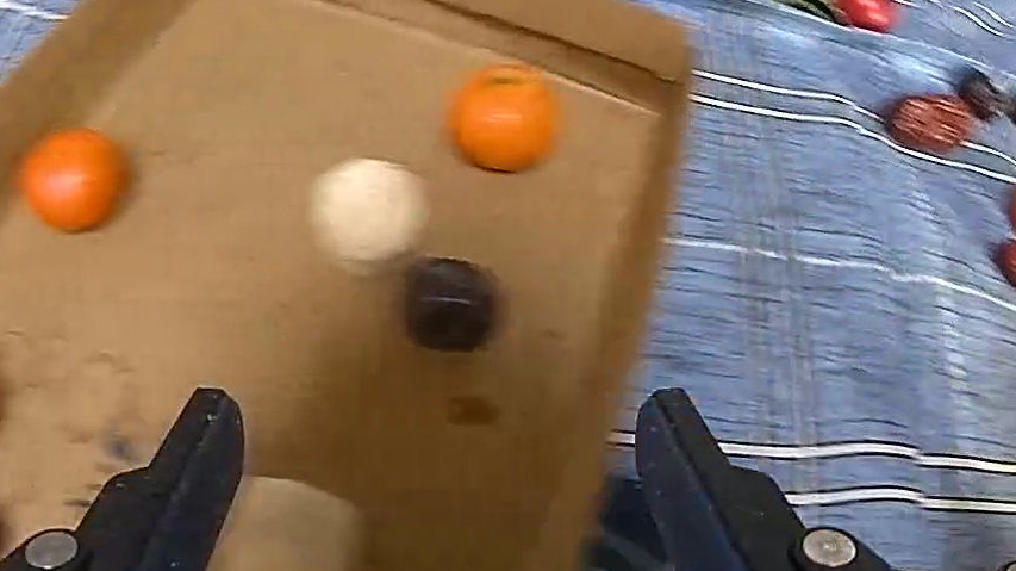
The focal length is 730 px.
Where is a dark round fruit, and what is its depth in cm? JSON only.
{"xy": [452, 302], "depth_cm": 19.3}
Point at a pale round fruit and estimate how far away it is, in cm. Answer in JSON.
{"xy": [368, 210], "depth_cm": 20.1}
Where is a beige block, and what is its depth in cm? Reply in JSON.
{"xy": [291, 552], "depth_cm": 14.5}
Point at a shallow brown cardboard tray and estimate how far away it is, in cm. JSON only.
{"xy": [571, 359], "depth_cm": 20.4}
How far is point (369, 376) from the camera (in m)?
0.20
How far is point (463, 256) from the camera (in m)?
0.22
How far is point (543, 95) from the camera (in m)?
0.23
